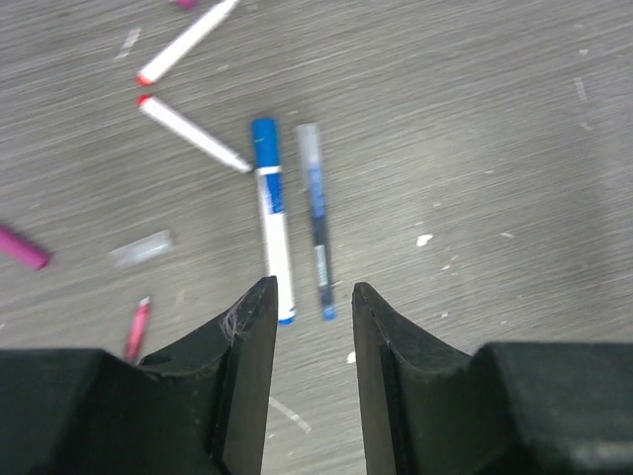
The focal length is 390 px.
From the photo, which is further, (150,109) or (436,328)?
(436,328)

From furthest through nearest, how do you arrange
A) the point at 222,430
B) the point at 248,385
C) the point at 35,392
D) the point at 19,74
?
the point at 19,74 > the point at 248,385 > the point at 222,430 > the point at 35,392

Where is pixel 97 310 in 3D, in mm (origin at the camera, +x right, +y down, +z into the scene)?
(-161, 52, 281)

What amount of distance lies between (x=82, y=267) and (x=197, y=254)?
0.269ft

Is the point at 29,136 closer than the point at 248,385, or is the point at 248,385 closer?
the point at 248,385

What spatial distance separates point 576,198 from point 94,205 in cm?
35.0

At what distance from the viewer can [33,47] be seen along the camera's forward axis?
0.245 meters

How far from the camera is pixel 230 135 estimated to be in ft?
0.864

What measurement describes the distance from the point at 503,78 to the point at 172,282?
0.906ft

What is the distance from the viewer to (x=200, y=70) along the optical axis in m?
0.254

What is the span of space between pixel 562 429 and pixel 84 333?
1.055ft

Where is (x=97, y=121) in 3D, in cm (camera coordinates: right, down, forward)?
(-14.6, -7.9, 25.6)

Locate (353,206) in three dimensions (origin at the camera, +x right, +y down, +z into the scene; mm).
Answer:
(26, -24, 279)

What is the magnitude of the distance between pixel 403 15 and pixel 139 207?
0.726 ft

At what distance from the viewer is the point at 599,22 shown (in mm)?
265

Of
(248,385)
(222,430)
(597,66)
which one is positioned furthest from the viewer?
(597,66)

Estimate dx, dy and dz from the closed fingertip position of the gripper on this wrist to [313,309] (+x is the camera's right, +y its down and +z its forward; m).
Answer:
(-0.001, 0.035, 0.143)

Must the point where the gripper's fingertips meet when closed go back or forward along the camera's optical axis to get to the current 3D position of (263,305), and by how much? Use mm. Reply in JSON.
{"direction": "back", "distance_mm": 26}

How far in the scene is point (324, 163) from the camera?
0.890 ft

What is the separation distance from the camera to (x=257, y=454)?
0.120 meters

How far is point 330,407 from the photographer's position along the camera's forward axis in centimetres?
31.0

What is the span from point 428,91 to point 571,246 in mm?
164

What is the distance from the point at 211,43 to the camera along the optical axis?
0.825 ft

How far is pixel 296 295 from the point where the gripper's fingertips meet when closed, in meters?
0.142

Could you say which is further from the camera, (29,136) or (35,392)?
(29,136)

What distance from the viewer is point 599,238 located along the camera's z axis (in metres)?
0.297

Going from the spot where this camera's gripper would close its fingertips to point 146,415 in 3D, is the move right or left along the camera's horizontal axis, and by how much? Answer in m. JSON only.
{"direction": "left", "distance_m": 0.018}
